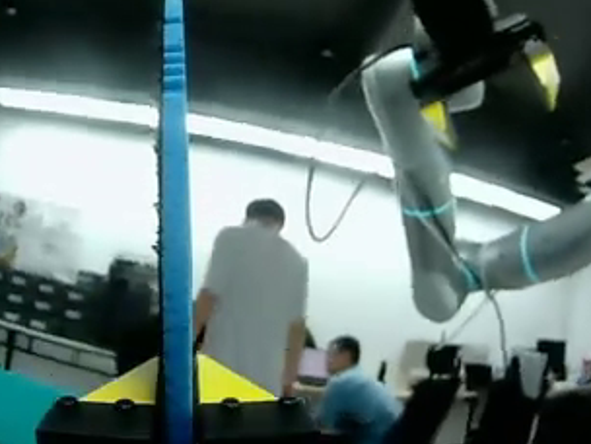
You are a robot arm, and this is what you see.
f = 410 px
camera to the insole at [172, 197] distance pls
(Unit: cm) Maybe 9.4 cm.
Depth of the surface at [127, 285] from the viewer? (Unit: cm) Somewhere near 254.0 cm.
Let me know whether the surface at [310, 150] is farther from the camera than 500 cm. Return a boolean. false
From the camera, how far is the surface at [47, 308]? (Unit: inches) Close to 92.8 in.
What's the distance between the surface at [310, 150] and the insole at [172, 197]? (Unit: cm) The distance is about 319.5 cm.
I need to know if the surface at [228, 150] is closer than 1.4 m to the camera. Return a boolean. false
